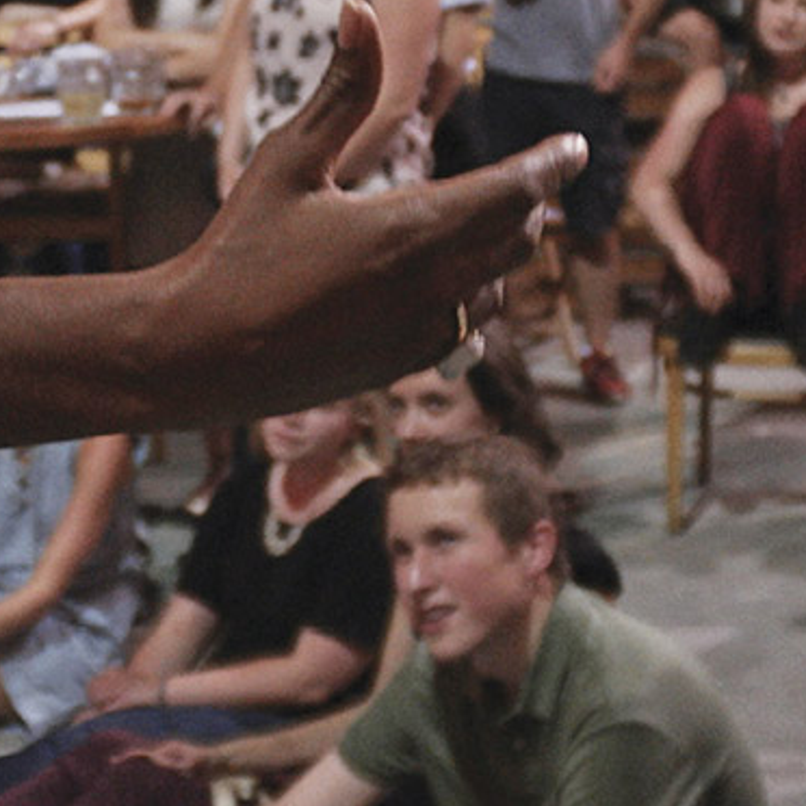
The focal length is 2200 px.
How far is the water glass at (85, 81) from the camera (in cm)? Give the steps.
Opposite edges: (81, 43), (81, 119)
True size ≈ 16.9 cm
Apparent size = 119 - 43 = 76 px
Distance from the camera = focal length · true size / apparent size = 2200 · 16.9 / 76 = 489.2 cm
